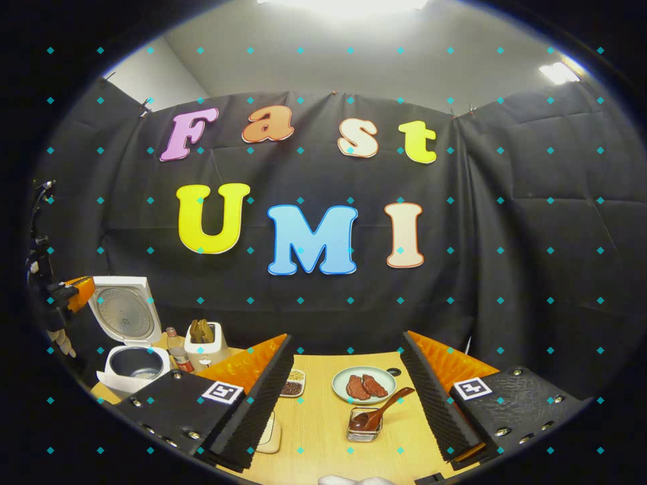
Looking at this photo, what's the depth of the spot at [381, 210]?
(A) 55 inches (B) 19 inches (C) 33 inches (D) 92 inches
(C) 33 inches
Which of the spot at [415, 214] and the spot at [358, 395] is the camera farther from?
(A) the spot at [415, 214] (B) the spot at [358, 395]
(A) the spot at [415, 214]
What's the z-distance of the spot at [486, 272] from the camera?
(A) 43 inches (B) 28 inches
(B) 28 inches
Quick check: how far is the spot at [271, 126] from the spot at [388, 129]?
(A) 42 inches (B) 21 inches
(B) 21 inches
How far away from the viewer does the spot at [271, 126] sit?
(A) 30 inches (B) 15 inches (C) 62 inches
(A) 30 inches
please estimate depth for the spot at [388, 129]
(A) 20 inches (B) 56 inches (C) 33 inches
(C) 33 inches
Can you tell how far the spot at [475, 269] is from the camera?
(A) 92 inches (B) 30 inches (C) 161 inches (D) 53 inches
(B) 30 inches
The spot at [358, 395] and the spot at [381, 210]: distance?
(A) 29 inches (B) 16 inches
(A) 29 inches
